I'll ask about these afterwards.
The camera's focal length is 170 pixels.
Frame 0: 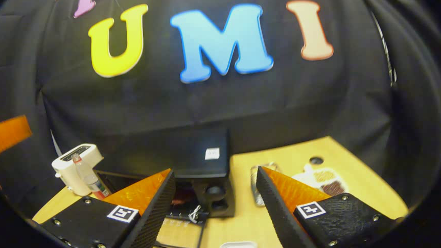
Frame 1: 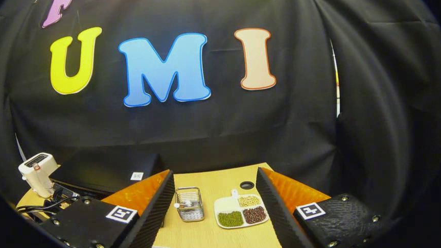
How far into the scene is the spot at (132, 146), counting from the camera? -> That's 577 mm.
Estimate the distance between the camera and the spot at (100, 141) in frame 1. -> Its depth is about 538 mm.
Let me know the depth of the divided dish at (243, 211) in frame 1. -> It's roughly 418 mm from the lens.
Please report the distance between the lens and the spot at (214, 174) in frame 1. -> The camera is 642 mm from the spot at (214, 174) in frame 1.
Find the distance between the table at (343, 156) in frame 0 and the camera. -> I'd estimate 461 mm.
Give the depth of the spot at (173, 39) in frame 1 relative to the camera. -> 515 mm or so.
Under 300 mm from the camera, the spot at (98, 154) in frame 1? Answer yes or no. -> No.
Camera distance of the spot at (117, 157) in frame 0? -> Somewhere near 353 mm.
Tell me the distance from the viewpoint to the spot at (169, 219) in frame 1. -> About 395 mm from the camera.
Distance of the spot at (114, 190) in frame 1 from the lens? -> It's roughly 283 mm from the lens.
